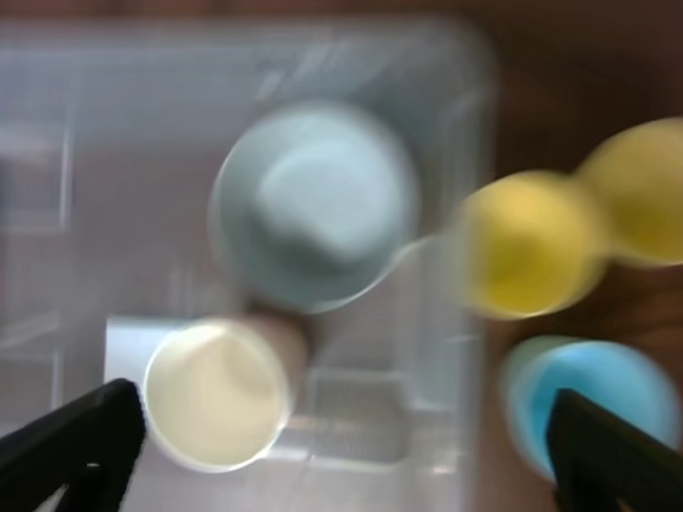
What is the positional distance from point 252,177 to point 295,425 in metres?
0.19

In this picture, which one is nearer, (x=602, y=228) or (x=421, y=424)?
(x=602, y=228)

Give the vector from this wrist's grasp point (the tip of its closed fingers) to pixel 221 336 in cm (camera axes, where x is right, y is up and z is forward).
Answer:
(-6.8, -1.2, 17.0)

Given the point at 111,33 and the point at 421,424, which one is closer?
the point at 421,424

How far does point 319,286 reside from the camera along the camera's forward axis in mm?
304

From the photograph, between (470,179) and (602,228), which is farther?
(470,179)

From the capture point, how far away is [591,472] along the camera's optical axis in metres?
0.08

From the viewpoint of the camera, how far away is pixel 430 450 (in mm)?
335

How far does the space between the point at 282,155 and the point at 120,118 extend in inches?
5.03

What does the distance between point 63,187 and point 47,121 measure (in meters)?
0.05

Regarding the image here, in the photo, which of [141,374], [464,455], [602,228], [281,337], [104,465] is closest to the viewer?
[104,465]

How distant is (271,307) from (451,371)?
141mm

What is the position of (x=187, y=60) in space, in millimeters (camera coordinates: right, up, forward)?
(-85, 108, 253)

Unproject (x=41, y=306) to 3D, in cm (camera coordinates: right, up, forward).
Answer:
(-24.2, -4.1, 37.0)

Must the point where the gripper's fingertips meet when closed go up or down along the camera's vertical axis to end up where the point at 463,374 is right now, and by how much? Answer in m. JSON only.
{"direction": "down", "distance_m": 0.051}

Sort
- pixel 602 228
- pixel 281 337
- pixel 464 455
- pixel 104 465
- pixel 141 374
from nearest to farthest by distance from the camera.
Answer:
pixel 104 465 → pixel 602 228 → pixel 281 337 → pixel 464 455 → pixel 141 374

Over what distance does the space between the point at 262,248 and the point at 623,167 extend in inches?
8.76

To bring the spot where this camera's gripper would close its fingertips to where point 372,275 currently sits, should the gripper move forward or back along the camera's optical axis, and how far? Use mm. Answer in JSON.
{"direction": "forward", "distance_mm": 186}

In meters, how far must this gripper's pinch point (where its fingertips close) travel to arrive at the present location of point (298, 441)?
0.27

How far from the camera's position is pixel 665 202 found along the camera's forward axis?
250mm

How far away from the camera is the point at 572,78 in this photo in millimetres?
328

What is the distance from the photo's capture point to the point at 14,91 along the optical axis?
30.8cm

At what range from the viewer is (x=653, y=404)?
0.823 ft

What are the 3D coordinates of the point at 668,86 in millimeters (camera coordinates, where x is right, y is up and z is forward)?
(228, 119, 320)

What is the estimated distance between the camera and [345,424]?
0.34 m

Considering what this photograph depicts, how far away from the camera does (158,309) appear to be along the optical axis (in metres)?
0.36

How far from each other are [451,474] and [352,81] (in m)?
0.28
